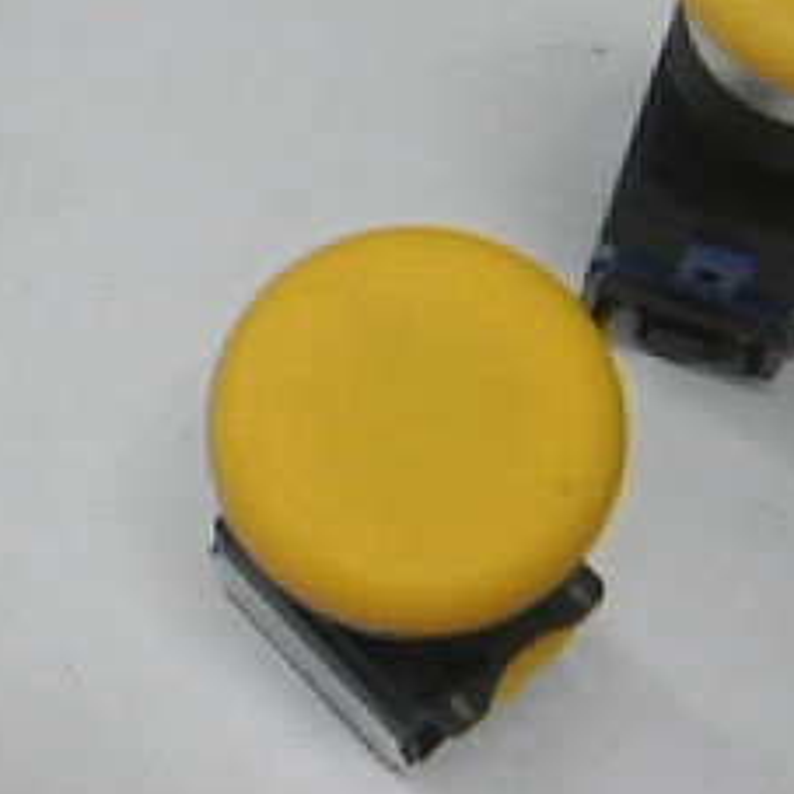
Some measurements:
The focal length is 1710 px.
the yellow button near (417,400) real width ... 1.5 inches
